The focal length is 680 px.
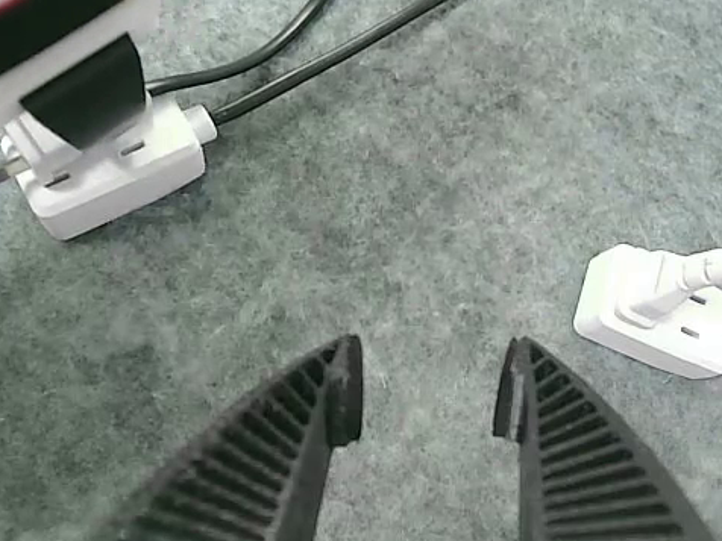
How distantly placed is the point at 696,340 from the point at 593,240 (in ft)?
0.16

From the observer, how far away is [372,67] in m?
0.25

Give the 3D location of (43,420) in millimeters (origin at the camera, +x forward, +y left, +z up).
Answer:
(198, 86, -41)

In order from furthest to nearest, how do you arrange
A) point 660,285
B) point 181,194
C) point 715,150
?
point 715,150
point 181,194
point 660,285

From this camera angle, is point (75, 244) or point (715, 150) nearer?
point (75, 244)

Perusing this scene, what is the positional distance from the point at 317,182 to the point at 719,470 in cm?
16.4

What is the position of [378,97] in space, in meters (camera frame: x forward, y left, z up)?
(0.245, -0.006, 0.062)

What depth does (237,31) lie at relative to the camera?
9.64 inches

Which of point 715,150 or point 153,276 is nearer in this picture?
point 153,276

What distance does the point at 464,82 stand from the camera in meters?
0.25

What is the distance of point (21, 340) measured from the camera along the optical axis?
0.667 ft

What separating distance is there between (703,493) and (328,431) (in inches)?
6.34

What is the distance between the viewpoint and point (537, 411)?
10.9 cm

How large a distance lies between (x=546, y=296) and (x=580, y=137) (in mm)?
67

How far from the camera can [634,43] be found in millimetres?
271

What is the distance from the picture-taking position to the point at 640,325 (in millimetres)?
206

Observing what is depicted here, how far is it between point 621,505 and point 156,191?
0.549 feet

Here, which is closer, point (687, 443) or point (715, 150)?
point (687, 443)

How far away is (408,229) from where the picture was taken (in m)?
0.23

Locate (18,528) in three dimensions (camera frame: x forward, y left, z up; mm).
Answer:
(189, 89, -67)

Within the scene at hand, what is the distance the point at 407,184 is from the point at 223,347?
0.08 meters

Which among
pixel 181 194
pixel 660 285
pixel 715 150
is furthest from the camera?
pixel 715 150

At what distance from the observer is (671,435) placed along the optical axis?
0.22m
